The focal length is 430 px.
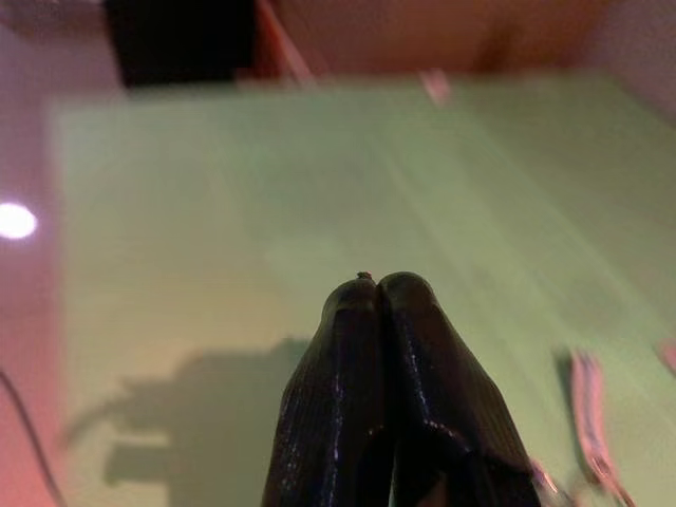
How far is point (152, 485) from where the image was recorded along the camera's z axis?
0.186 metres

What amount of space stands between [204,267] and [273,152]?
12.3cm

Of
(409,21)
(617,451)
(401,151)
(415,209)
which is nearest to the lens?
(617,451)

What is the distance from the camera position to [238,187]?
30.8cm

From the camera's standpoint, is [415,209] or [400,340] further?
[415,209]

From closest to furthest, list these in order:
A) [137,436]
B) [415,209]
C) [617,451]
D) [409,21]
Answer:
[137,436], [617,451], [415,209], [409,21]

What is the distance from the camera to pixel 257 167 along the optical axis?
0.325 m

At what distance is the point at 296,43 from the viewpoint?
676 mm

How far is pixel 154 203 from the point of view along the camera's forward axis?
0.287m

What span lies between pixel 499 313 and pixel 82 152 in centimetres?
31.3

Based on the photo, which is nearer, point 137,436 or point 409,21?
point 137,436

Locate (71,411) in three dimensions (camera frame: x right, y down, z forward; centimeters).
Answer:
(-12.8, 7.3, 19.9)

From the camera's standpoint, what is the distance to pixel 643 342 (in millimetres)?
281

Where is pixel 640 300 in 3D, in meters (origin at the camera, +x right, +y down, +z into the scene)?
(0.214, 0.032, 0.306)

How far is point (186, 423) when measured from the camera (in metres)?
0.204

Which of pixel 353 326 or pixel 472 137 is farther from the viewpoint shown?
pixel 472 137

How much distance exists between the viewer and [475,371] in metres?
0.068

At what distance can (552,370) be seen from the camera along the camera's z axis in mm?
255

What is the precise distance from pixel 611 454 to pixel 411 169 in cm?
23.6

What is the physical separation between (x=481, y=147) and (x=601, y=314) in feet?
0.602

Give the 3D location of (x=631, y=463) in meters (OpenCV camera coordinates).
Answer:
(0.153, 0.111, 0.227)

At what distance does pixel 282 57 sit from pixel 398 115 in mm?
407

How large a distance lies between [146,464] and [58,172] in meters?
0.212
